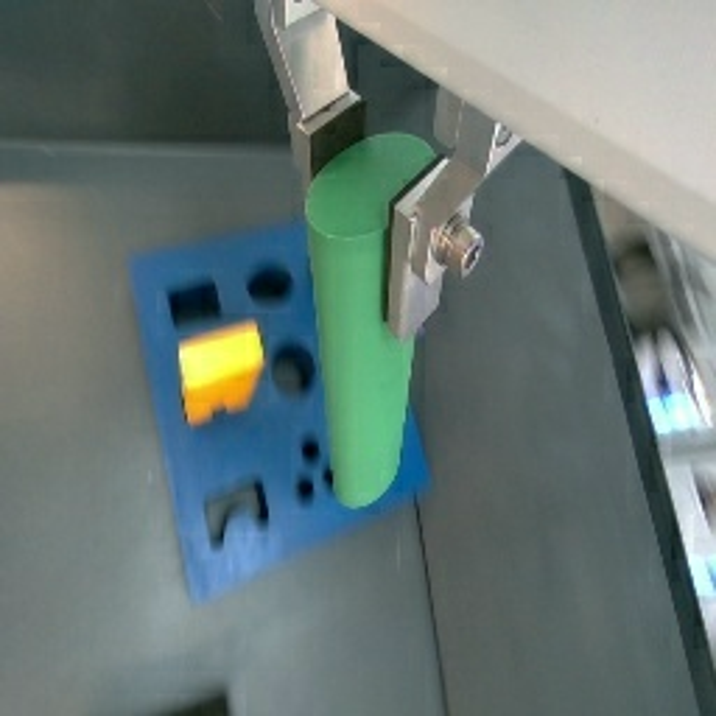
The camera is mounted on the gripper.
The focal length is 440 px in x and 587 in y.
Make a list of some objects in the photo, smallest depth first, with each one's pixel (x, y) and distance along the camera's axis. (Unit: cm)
yellow block: [222, 367], 28.9 cm
blue board with holes: [253, 493], 41.3 cm

